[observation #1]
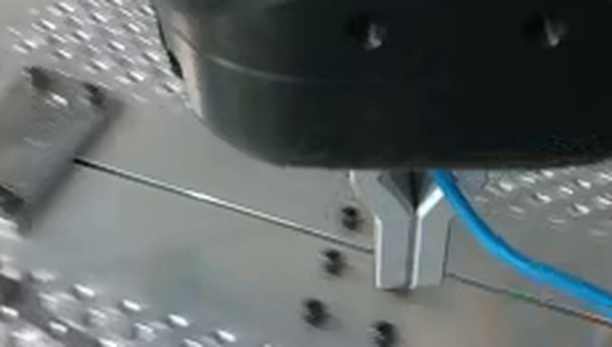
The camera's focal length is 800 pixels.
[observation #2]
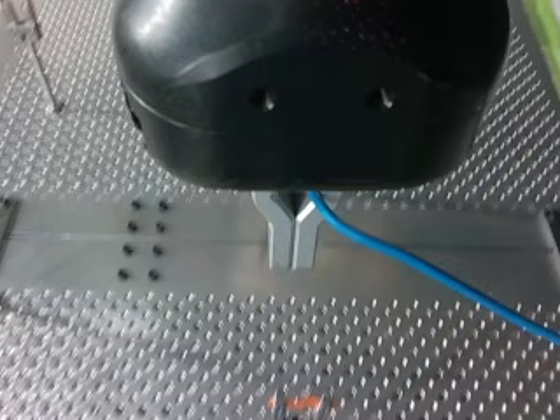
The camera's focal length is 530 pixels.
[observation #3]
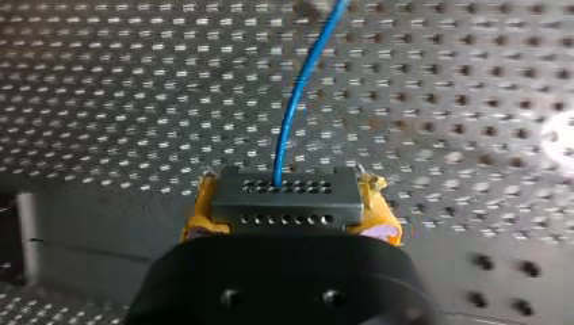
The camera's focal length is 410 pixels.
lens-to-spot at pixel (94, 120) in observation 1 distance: 40.2 centimeters
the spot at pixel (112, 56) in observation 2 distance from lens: 73.8 centimeters
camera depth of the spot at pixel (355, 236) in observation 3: 8.9 centimeters
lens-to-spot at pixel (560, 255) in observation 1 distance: 37.9 centimeters
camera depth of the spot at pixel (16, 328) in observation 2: 48.6 centimeters
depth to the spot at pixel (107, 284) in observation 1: 33.4 centimeters
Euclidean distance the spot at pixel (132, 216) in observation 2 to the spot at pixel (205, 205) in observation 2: 8.1 centimeters
